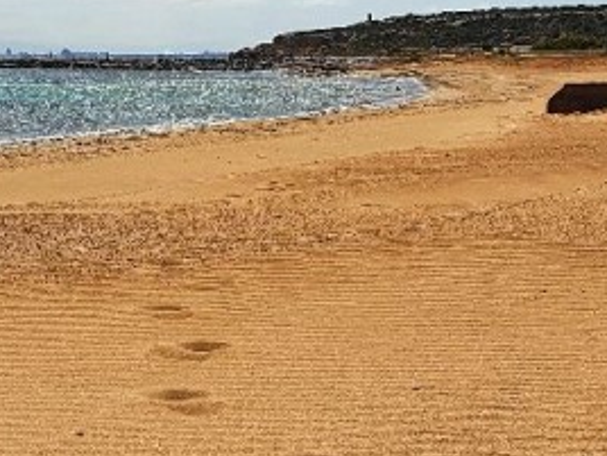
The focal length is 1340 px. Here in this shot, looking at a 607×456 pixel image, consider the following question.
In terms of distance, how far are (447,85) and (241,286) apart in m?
45.5

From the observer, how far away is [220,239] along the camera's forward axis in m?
11.4

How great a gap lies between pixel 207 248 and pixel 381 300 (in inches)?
102

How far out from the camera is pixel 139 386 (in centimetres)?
652

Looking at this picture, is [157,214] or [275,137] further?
[275,137]

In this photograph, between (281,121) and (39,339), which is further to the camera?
(281,121)

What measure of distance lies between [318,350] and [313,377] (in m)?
0.65

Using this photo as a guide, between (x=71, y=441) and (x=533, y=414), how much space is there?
2011 millimetres

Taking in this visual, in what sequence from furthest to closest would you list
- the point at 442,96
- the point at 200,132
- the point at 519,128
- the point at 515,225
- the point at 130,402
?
the point at 442,96 → the point at 200,132 → the point at 519,128 → the point at 515,225 → the point at 130,402

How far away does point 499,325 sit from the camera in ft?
25.7

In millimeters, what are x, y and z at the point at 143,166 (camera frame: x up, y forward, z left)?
(964, 20906, 2506)

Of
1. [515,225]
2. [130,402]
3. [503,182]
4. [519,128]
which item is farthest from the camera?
[519,128]

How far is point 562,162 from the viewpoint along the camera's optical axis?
1705 cm

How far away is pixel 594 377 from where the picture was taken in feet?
21.5

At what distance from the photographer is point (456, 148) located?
68.5 ft

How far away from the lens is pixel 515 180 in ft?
50.5

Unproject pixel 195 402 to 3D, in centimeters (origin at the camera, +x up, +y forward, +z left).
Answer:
(-81, 618, 50)

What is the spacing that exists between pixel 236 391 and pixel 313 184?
33.2 ft

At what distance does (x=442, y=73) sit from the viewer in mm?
67103

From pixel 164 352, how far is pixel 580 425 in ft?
8.13

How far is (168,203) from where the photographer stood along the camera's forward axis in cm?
1501

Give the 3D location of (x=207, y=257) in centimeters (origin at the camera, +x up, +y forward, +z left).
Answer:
(-23, 1042, 75)

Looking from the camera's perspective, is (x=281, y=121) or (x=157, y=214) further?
(x=281, y=121)
